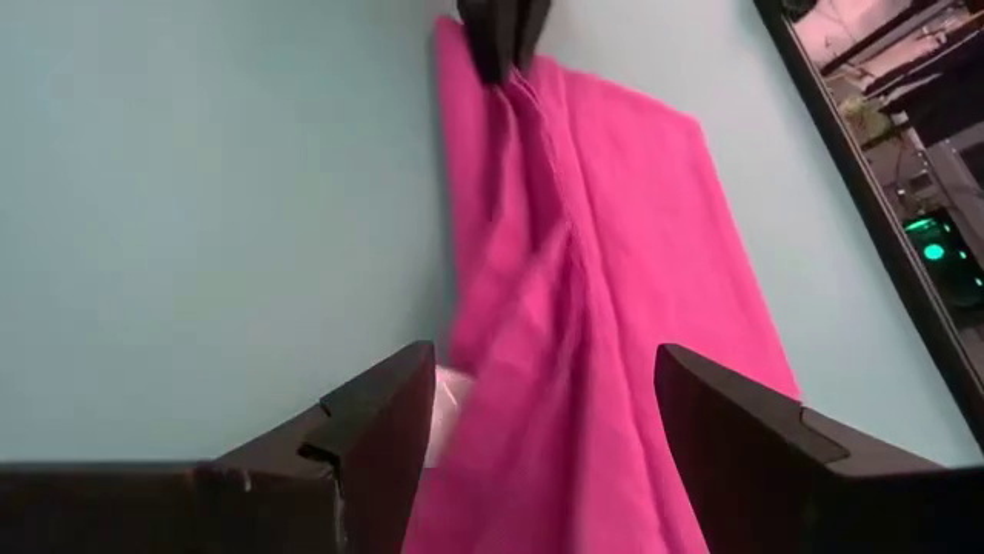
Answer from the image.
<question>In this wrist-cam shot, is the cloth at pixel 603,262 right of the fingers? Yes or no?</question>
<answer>Yes.</answer>
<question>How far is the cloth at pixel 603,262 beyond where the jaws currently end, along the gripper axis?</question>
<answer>Something like 10.8 centimeters.</answer>
